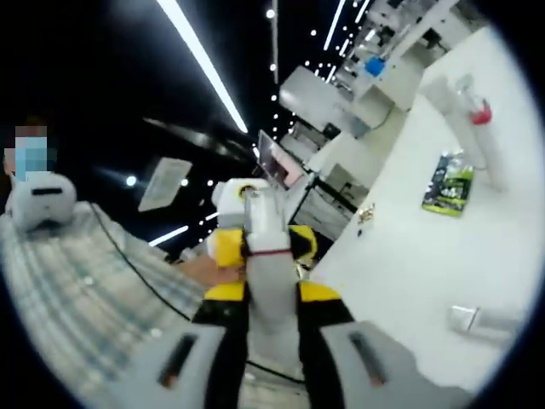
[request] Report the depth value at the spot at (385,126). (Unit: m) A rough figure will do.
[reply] 2.7
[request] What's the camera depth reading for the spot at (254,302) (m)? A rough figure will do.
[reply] 0.1
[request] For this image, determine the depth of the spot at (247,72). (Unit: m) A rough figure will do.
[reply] 2.8
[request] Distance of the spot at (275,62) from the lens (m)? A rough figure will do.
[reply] 3.0
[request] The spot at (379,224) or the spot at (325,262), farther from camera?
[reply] spot at (325,262)
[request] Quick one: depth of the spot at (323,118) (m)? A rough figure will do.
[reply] 4.0
